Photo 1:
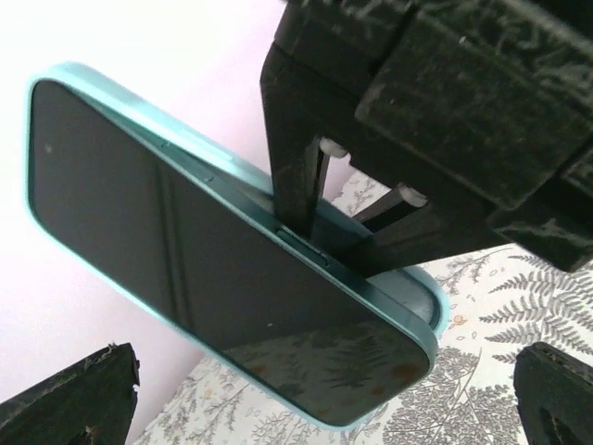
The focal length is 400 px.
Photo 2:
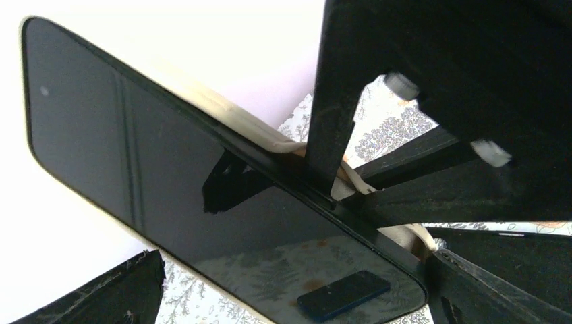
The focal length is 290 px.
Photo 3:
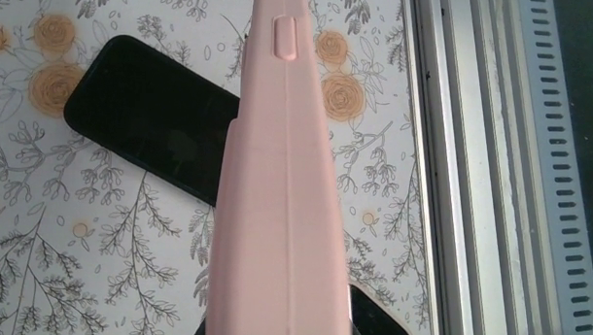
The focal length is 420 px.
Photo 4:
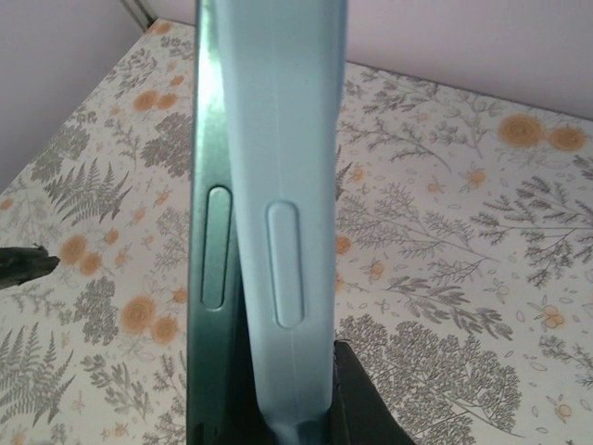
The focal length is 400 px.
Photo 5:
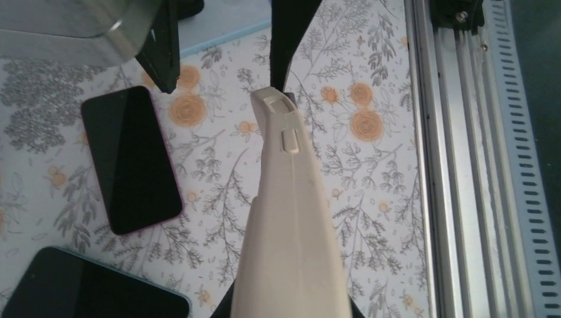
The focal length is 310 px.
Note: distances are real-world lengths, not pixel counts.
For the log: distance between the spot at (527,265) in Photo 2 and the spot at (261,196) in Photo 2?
302 millimeters
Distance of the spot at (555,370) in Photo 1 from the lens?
74 millimeters
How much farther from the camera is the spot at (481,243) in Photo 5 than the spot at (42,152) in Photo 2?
227 millimeters
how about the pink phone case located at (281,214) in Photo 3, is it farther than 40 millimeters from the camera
yes
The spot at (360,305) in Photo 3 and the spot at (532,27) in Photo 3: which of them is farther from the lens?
the spot at (532,27) in Photo 3
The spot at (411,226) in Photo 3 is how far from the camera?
333 millimeters
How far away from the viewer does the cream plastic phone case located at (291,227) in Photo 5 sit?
61 millimeters
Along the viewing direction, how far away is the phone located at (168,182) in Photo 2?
96 millimeters
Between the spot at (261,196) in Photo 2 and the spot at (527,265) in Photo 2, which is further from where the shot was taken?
the spot at (527,265) in Photo 2
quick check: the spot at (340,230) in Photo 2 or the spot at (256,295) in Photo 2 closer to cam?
the spot at (340,230) in Photo 2
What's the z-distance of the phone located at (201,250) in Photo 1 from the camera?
128 millimeters
